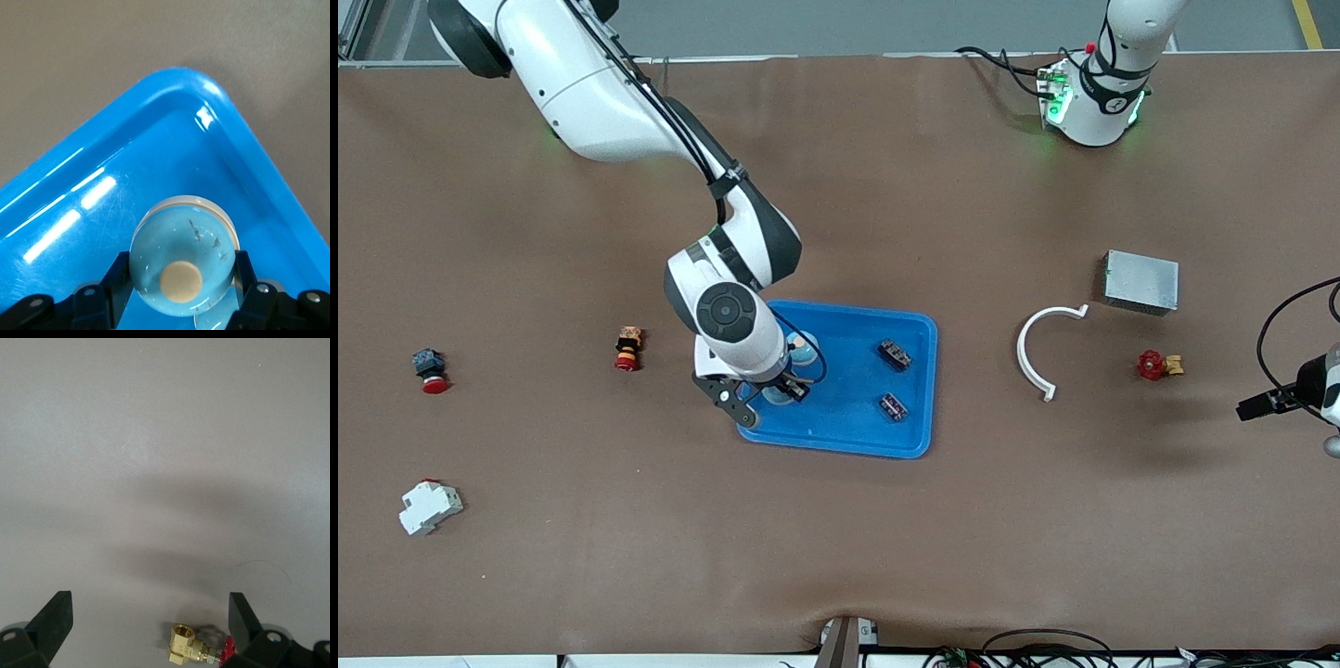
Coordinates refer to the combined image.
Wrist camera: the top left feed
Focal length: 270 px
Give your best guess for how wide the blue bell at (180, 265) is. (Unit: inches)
2.1
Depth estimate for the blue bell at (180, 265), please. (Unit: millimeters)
124
